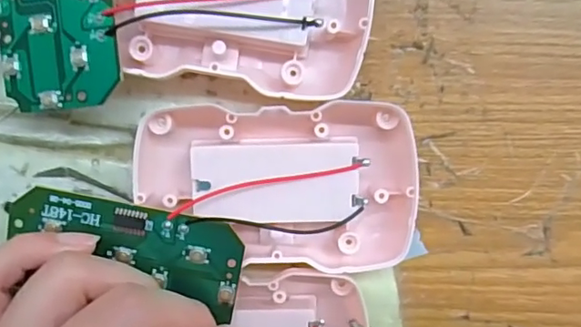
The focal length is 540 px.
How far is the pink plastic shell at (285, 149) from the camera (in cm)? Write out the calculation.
Endpoints: (132, 187), (420, 187)
Real span ≈ 9.5 cm
Span in the image = 420 − 132 = 288 px
Depth = focal length × real span / span in the image = 540 × 9.5 / 288 = 17.8 cm
